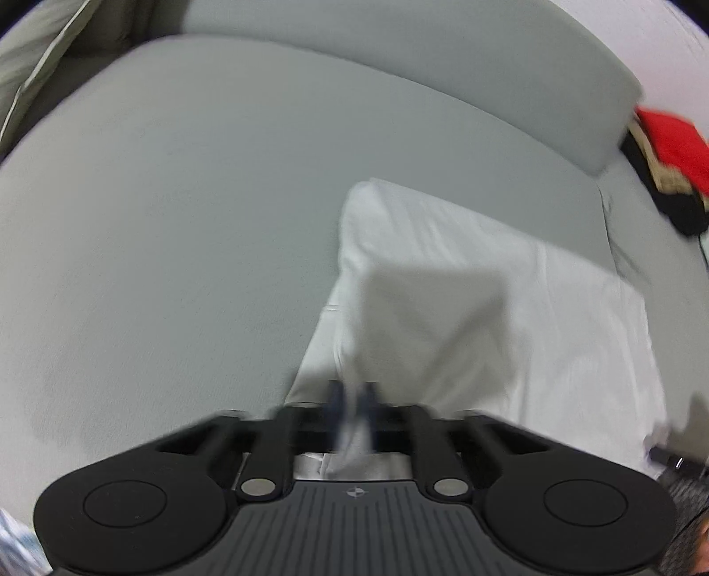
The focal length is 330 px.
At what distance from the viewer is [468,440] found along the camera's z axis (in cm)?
8.2

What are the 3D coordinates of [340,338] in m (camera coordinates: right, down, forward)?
(-0.010, 0.015, 0.181)

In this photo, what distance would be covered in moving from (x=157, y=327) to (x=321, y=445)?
0.131m

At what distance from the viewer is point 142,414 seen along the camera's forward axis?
140 mm

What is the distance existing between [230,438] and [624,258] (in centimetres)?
56.6

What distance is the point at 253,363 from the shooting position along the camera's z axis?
0.566 feet

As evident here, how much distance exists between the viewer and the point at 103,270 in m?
0.168

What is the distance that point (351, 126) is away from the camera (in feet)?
0.977

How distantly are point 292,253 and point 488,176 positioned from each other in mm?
249

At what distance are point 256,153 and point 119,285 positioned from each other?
0.158 m

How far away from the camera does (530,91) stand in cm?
39.1

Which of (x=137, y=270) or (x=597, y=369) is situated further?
(x=597, y=369)

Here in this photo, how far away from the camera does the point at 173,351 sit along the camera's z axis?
162 mm

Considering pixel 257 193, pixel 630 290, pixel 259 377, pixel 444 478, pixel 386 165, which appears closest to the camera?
pixel 444 478

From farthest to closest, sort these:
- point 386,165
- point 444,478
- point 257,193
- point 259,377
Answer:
point 386,165 > point 257,193 > point 259,377 > point 444,478

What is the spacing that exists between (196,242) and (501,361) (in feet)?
0.731

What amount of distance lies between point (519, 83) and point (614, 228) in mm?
287

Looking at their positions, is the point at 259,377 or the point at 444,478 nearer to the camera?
the point at 444,478

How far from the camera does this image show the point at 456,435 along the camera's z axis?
0.281 feet

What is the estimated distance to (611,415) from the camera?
0.218 meters

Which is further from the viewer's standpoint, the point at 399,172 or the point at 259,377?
the point at 399,172

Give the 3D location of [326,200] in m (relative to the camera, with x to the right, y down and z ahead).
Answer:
(-0.025, -0.085, 0.242)

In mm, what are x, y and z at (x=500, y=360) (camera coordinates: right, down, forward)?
(98, 33, 210)
